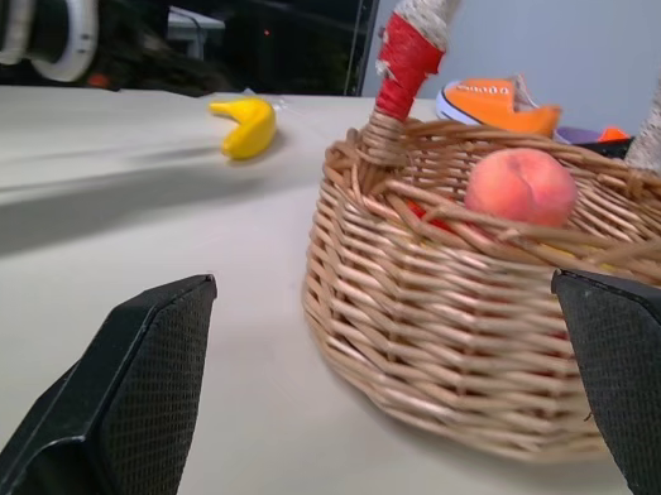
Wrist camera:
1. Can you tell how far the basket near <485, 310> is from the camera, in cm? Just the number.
17.0
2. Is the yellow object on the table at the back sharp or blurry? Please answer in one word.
Blurry
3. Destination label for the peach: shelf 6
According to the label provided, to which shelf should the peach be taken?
The peach should be taken to shelf 6.
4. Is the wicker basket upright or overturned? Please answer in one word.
Upright
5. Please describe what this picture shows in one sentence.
A wicker basket holding a peach stands on a pale table between two dark gripper fingers, with a yellow banana-shaped object, an orange shoe-like item and part of another dark device in the background.
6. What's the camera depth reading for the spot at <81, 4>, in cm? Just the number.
30.5
